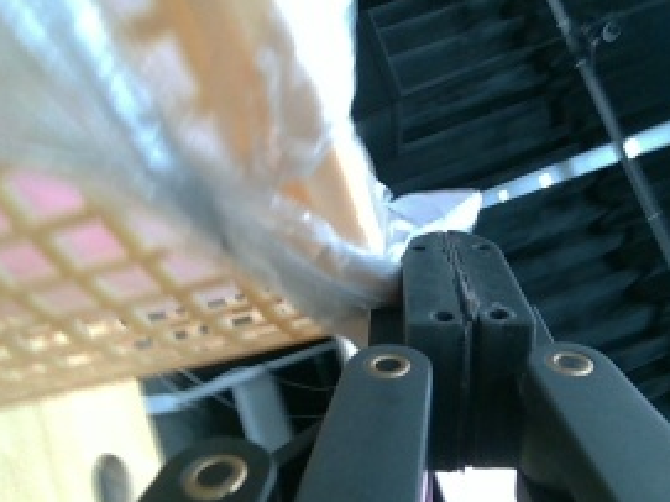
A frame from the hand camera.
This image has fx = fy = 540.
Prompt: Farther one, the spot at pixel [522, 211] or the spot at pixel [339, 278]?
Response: spot at pixel [522, 211]

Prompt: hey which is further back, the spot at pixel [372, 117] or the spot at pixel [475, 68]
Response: spot at pixel [475, 68]

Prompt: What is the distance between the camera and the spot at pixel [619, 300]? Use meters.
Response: 2.1

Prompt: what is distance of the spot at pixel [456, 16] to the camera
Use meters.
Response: 2.3

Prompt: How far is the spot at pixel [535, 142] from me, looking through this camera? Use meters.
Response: 2.2

